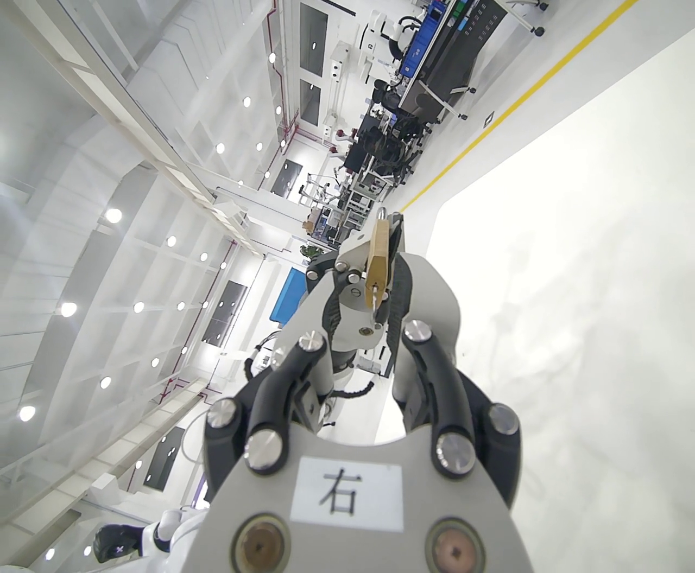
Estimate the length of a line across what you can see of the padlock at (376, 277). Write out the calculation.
True size ≈ 5.4 cm
Endpoints: (374, 310), (380, 219)
Size in the image = √((380 − 374)² + (310 − 219)²) = 91 px
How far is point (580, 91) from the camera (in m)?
1.273
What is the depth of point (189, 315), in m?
5.206
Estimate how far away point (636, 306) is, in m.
0.191
